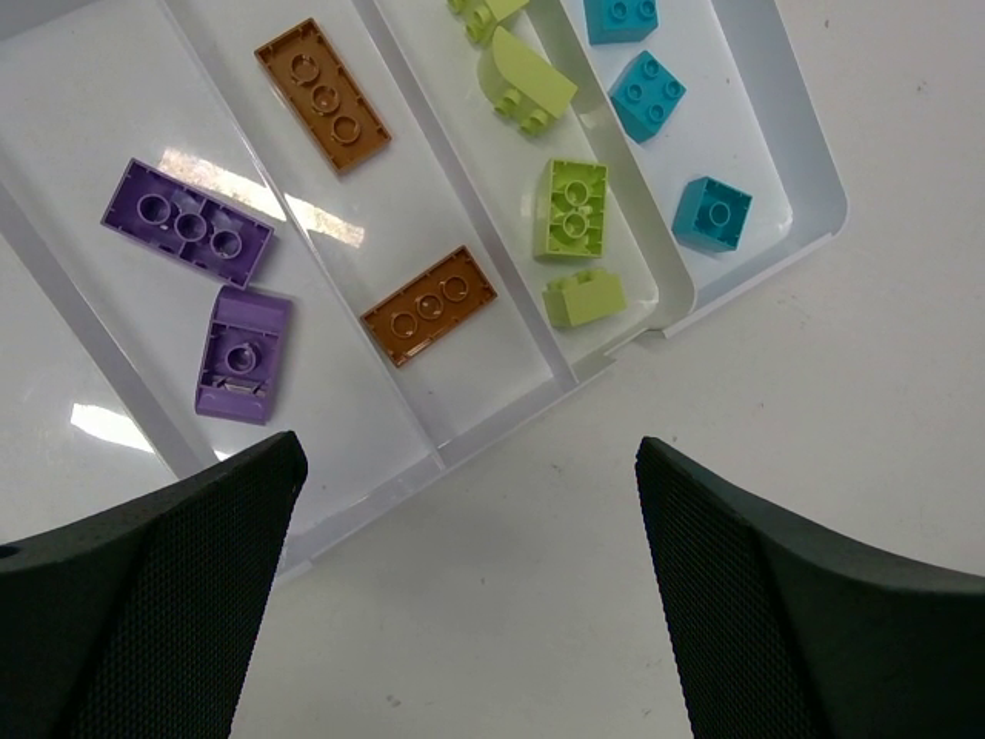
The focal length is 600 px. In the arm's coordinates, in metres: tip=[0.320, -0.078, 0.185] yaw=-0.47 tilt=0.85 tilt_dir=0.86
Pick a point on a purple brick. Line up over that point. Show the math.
Purple brick: at (159, 211)
Going straight down, the gripper lands at: (395, 386)
Error right in the picture ≈ -0.106 m
Error up in the picture ≈ 0.080 m
Picture right, in the arm's axes = (cos(yaw), sin(yaw)) = (cos(-0.47), sin(-0.47)) = (0.892, -0.453)
Picture up, in the arm's axes = (-sin(yaw), cos(yaw)) = (0.453, 0.892)
Move = error right · picture right + error up · picture up = -0.106 · (0.892, -0.453) + 0.080 · (0.453, 0.892) = (-0.058, 0.119) m
Goal = tip + move = (0.320, -0.078) + (-0.058, 0.119) = (0.262, 0.041) m
Length of the move = √((-0.058)² + 0.119²) = 0.132 m
Lined up already (within 0.02 m)? 0.132 ≥ 0.02, so no
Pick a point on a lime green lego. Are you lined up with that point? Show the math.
Lime green lego: at (525, 88)
Going straight down, the gripper lands at: (395, 386)
Error right in the picture ≈ 0.058 m
Error up in the picture ≈ 0.145 m
Picture right, in the arm's axes = (cos(yaw), sin(yaw)) = (cos(-0.47), sin(-0.47)) = (0.892, -0.453)
Picture up, in the arm's axes = (-sin(yaw), cos(yaw)) = (0.453, 0.892)
Move = error right · picture right + error up · picture up = 0.058 · (0.892, -0.453) + 0.145 · (0.453, 0.892) = (0.117, 0.103) m
Goal = tip + move = (0.320, -0.078) + (0.117, 0.103) = (0.437, 0.025) m
Length of the move = √(0.117² + 0.103²) = 0.156 m
Lined up (within 0.02 m)? 0.156 ≥ 0.02, so no
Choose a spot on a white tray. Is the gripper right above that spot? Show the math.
White tray: at (111, 80)
Going straight down, the gripper lands at: (395, 386)
Error right in the picture ≈ -0.128 m
Error up in the picture ≈ 0.140 m
Picture right, in the arm's axes = (cos(yaw), sin(yaw)) = (cos(-0.47), sin(-0.47)) = (0.892, -0.453)
Picture up, in the arm's axes = (-sin(yaw), cos(yaw)) = (0.453, 0.892)
Move = error right · picture right + error up · picture up = -0.128 · (0.892, -0.453) + 0.140 · (0.453, 0.892) = (-0.051, 0.183) m
Goal = tip + move = (0.320, -0.078) + (-0.051, 0.183) = (0.269, 0.105) m
Length of the move = √((-0.051)² + 0.183²) = 0.190 m
Lined up (within 0.02 m)? 0.190 ≥ 0.02, so no
